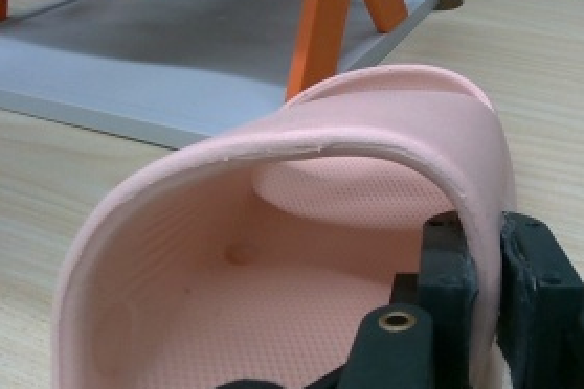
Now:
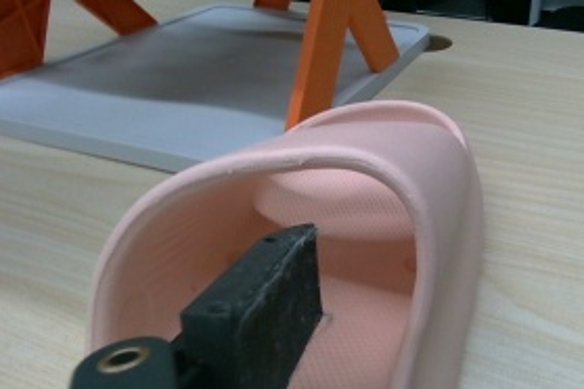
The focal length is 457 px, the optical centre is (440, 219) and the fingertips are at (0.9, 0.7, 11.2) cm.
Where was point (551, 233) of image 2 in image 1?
out of view
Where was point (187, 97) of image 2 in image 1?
[172, 58]
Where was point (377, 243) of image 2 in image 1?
[395, 231]
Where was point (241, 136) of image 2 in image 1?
[235, 105]
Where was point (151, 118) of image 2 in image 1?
[132, 82]
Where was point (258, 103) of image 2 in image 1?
[253, 66]
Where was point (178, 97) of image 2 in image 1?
[163, 58]
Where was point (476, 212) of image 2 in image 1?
[512, 197]
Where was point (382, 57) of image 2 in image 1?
[389, 16]
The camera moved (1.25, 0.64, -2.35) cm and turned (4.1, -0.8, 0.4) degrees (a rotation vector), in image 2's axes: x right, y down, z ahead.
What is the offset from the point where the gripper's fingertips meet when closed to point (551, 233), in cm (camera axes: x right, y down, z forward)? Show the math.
In image 1: out of view, so can't triangulate
Depth by eye ~ 21.0 cm
Right of the camera = (x - centre x) * depth / focal length = (551 - 440) * 21.0 / 457 = 5.1 cm
Down from the camera = (y - centre y) * depth / focal length = (233 - 219) * 21.0 / 457 = 0.6 cm
Offset = (right, down, depth) - fingertips = (5.1, 0.6, 21.0) - (0.9, 0.7, 11.2) = (4.2, -0.1, 9.8) cm
Between the fingers? no
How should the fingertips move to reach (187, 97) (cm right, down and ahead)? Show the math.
In image 1: (172, 58)
Lens distortion: small
Without the rotation = (172, 58) rotated by (-4.1, 0.8, -0.4) degrees = (185, 97)
Parallax in x = 185 - 187 = -2 px, too small to triangulate
Depth by eye ~ 29.3 cm
Right of the camera ~ -16.4 cm
Down from the camera ~ -7.9 cm
Offset = (right, down, depth) - fingertips = (-16.4, -7.9, 29.3) - (0.9, 0.7, 11.2) = (-17.3, -8.6, 18.1) cm
Between the fingers? no
